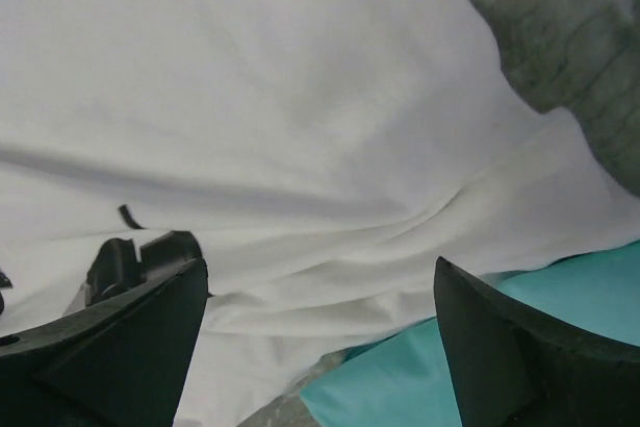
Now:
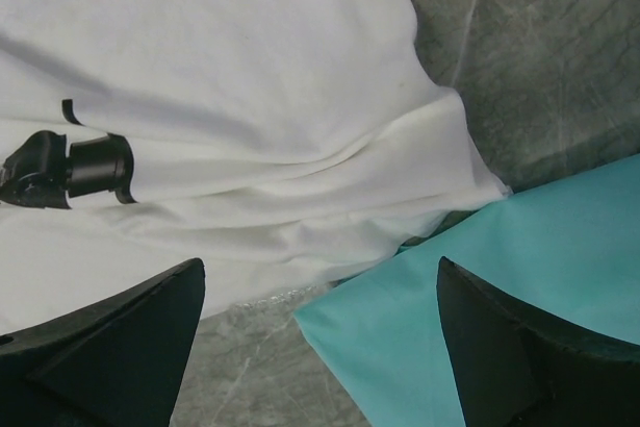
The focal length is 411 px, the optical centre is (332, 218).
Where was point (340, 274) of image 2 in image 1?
[346, 343]
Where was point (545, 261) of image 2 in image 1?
hidden
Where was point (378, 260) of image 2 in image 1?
[382, 332]
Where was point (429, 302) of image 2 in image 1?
[434, 385]
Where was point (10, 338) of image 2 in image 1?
on the gripper
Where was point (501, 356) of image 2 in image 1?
on the gripper
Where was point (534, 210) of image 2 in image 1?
[539, 296]
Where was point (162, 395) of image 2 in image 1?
on the gripper
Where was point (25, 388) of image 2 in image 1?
on the gripper
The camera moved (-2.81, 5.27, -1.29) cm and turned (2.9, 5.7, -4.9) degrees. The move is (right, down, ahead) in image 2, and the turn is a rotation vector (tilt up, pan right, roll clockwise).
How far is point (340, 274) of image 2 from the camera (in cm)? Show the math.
Same point in image 1: (346, 343)
Lens distortion: small
Without the rotation = (346, 343) rotated by (-2.9, -5.7, 4.9) degrees = (293, 365)
Parallax in y = 365 - 274 = 91 px
Pixels from centre = 365 - 218 = 147 px
Depth = (focal length * move down - pixels from centre * move ahead) / parallax = (411 * 5.27 - 147 * (-1.29)) / 91 = (2165.97 - (-189.63)) / 91 = 2355.6 / 91 = 25.9 cm
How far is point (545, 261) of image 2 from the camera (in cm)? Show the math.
Same point in image 1: hidden, so can't triangulate
Depth ≈ 19.7 cm
